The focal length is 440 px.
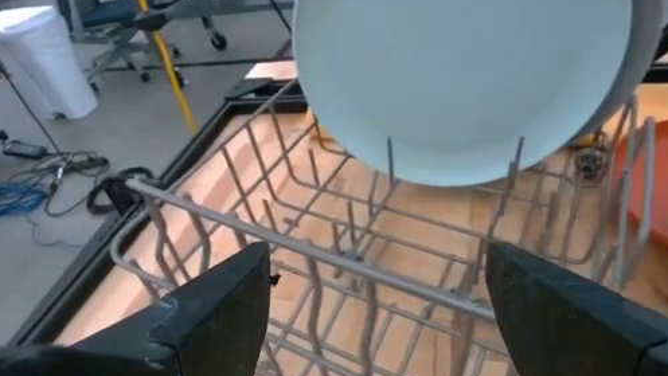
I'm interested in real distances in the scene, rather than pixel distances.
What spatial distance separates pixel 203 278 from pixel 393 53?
13.29 inches

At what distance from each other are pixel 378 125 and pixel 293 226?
0.443 ft

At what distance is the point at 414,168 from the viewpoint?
1.373 ft

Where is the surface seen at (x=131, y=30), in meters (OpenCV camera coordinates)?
(-1.331, -1.037, 2.879)

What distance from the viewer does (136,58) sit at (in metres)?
3.056

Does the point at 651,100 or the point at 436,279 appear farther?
the point at 651,100

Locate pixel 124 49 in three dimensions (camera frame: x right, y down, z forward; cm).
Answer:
(-141.7, -94.1, 296.9)

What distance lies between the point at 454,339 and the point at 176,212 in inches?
13.64

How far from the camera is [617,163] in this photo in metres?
0.404

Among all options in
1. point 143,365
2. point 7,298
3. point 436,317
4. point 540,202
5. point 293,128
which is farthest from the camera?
point 7,298

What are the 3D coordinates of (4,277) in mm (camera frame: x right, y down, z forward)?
(-1268, 344, 1697)

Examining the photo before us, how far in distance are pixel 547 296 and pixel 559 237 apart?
1.130ft

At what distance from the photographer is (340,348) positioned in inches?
13.47

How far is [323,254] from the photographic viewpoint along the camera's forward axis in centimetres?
17.6

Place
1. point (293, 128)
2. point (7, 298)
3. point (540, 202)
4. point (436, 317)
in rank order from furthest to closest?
point (7, 298), point (293, 128), point (540, 202), point (436, 317)

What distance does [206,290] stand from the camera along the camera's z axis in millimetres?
78

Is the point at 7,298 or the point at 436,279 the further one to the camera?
the point at 7,298

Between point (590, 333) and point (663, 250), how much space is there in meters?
0.365

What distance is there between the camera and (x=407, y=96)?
0.398 m

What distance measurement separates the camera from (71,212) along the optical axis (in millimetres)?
1940

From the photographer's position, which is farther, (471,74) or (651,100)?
(651,100)

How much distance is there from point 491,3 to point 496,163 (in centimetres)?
13.8

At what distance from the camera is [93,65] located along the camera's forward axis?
3.084 m
